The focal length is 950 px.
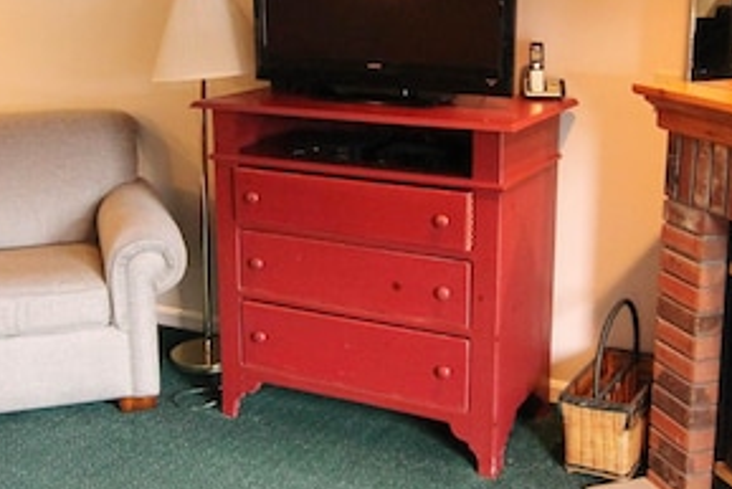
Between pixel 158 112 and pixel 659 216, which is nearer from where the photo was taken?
pixel 659 216

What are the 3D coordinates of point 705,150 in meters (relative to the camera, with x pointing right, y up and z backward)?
(0.82, 0.23, -2.26)

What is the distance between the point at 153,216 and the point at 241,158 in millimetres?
403

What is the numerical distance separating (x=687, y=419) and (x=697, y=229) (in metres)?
0.49

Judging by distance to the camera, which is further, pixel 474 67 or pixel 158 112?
pixel 158 112

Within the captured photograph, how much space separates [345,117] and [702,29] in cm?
97

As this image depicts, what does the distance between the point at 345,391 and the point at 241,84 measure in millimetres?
1219

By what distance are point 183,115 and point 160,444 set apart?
4.12 feet

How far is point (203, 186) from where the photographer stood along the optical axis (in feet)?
11.2

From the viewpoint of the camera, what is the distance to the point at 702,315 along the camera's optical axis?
92.6 inches

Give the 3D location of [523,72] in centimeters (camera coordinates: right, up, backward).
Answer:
(47, 52, -281)

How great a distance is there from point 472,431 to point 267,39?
131 centimetres

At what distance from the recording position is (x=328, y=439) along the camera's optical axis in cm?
287

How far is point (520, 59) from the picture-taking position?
284 cm

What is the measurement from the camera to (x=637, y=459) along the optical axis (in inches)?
103

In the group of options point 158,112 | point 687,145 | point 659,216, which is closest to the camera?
point 687,145

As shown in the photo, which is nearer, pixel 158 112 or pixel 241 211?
pixel 241 211

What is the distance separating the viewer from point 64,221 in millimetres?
3334

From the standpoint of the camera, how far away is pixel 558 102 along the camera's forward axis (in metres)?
2.68

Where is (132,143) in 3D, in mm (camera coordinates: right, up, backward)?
(-827, 364, -3421)

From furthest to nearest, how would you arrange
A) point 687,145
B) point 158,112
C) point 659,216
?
point 158,112, point 659,216, point 687,145

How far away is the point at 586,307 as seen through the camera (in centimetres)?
294

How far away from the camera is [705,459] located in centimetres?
243
